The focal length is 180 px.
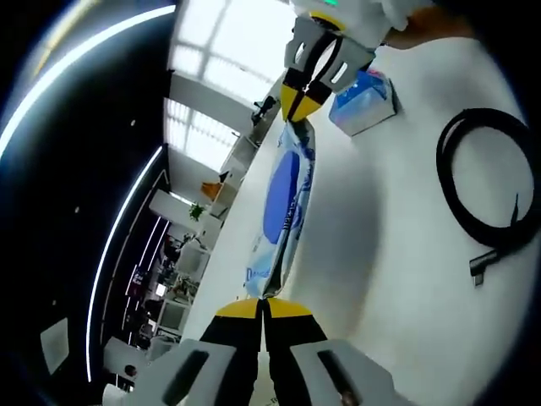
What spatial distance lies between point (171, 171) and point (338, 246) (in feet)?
20.276

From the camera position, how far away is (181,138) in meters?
3.811

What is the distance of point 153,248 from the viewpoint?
4.361 metres

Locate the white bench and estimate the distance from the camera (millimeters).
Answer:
(397, 254), 118 millimeters

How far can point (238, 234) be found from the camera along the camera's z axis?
22.87 inches

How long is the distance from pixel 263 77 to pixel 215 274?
260.8 centimetres

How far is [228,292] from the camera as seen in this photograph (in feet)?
1.387

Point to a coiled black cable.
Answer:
(486,190)

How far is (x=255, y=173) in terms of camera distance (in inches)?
31.32

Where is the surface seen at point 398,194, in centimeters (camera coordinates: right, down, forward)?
(13.0, -2.1, 14.0)

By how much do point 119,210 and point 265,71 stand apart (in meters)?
4.068

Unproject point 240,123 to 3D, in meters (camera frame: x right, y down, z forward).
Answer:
(-0.480, -1.674, 2.930)

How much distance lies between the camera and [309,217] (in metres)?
0.267

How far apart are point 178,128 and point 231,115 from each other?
1.640 meters

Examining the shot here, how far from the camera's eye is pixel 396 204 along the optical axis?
140mm

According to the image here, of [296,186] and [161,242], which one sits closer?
[296,186]

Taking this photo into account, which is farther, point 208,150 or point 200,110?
point 208,150

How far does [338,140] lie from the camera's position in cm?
28.6

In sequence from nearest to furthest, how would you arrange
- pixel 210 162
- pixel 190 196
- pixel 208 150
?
pixel 208 150 → pixel 210 162 → pixel 190 196
